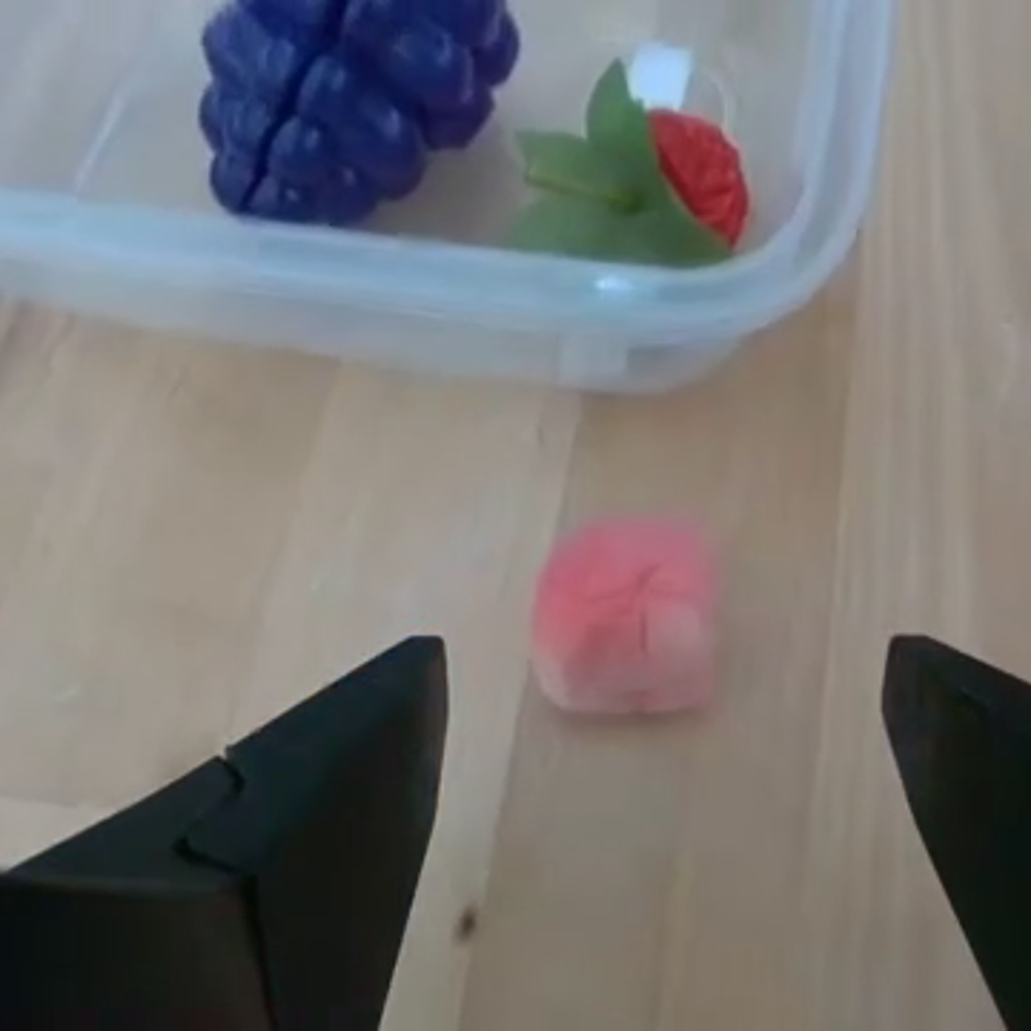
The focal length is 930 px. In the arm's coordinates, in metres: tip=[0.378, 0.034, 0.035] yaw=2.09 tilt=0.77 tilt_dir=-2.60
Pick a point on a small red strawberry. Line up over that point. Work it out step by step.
Small red strawberry: pixel (700, 156)
Spot straight below the gripper: (661, 748)
Offset right in the image: about 0.008 m
Offset up in the image: about 0.090 m
Image right, in the arm's axes = (cos(yaw), sin(yaw)) = (cos(2.09), sin(2.09)) = (-0.496, 0.868)
Image up, in the arm's axes = (-sin(yaw), cos(yaw)) = (-0.868, -0.496)
Move = offset right * image right + offset up * image up = 0.008 * (-0.496, 0.868) + 0.090 * (-0.868, -0.496) = (-0.082, -0.038) m
Target = tip + move = (0.378, 0.034) + (-0.082, -0.038) = (0.296, -0.004) m
Distance to move = sqrt((-0.082)^2 + (-0.038)^2) = 0.090 m
Lined up already (within 0.02 m)? 0.090 >= 0.02, so no
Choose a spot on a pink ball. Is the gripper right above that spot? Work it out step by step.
Pink ball: pixel (622, 625)
Spot straight below the gripper: (661, 748)
Offset right in the image: about -0.007 m
Offset up in the image: about 0.012 m
Image right, in the arm's axes = (cos(yaw), sin(yaw)) = (cos(2.09), sin(2.09)) = (-0.496, 0.868)
Image up, in the arm's axes = (-sin(yaw), cos(yaw)) = (-0.868, -0.496)
Move = offset right * image right + offset up * image up = -0.007 * (-0.496, 0.868) + 0.012 * (-0.868, -0.496) = (-0.007, -0.012) m
Target = tip + move = (0.378, 0.034) + (-0.007, -0.012) = (0.371, 0.022) m
Distance to move = sqrt((-0.007)^2 + (-0.012)^2) = 0.014 m
Lined up (within 0.02 m)? 0.014 < 0.02, so yes
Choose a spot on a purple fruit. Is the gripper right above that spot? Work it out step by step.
Purple fruit: pixel (356, 81)
Spot straight below the gripper: (661, 748)
Offset right in the image: about -0.049 m
Offset up in the image: about 0.102 m
Image right, in the arm's axes = (cos(yaw), sin(yaw)) = (cos(2.09), sin(2.09)) = (-0.496, 0.868)
Image up, in the arm's axes = (-sin(yaw), cos(yaw)) = (-0.868, -0.496)
Move = offset right * image right + offset up * image up = -0.049 * (-0.496, 0.868) + 0.102 * (-0.868, -0.496) = (-0.064, -0.093) m
Target = tip + move = (0.378, 0.034) + (-0.064, -0.093) = (0.314, -0.059) m
Distance to move = sqrt((-0.064)^2 + (-0.093)^2) = 0.113 m
Lined up (within 0.02 m)? 0.113 >= 0.02, so no
